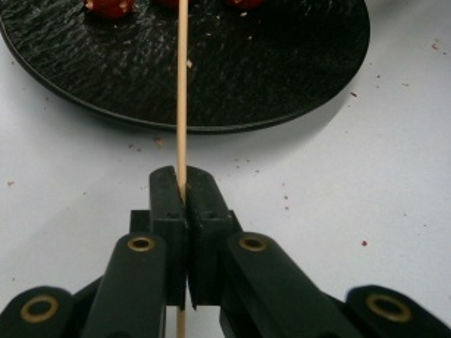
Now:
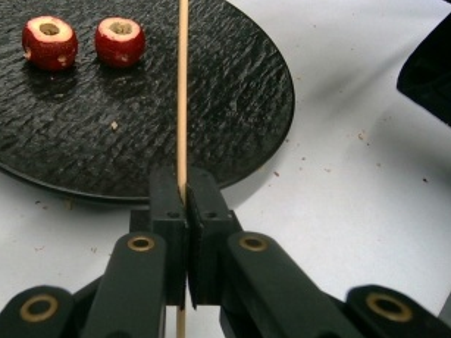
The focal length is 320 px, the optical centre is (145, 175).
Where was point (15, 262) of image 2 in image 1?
[125, 201]
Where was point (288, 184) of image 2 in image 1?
[367, 103]
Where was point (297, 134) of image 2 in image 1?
[367, 53]
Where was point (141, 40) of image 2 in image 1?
out of view
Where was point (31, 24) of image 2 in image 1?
out of view
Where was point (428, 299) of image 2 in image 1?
out of view
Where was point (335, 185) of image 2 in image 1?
[416, 99]
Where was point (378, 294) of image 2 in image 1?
on the gripper
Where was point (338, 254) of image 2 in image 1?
[431, 164]
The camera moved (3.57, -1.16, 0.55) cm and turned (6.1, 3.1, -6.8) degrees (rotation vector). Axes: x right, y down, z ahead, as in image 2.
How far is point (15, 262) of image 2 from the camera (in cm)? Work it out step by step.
Same point in image 1: (125, 201)
Lens distortion: small
Without the rotation = (125, 201) rotated by (-6.1, -3.1, 6.8) degrees = (102, 232)
Disparity in x = 102 - 15 = 87 px
Pixels from centre = 102 - 145 = -43 px
Depth = (focal length * move right - pixels from centre * move ahead) / disparity = (320 * 3.57 - (-43) * 0.55) / 87 = (1142.4 - (-23.65)) / 87 = 1166.05 / 87 = 13.4 cm
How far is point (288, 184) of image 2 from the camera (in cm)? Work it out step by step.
Same point in image 1: (367, 103)
Lens distortion: small
Without the rotation = (367, 103) rotated by (-6.1, -3.1, 6.8) degrees = (344, 164)
Disparity in x = 344 - 288 = 56 px
Pixels from centre = 344 - 145 = 199 px
Depth = (focal length * move right - pixels from centre * move ahead) / disparity = (320 * 3.57 - 199 * 0.55) / 56 = (1142.4 - 109.45) / 56 = 1032.95 / 56 = 18.4 cm
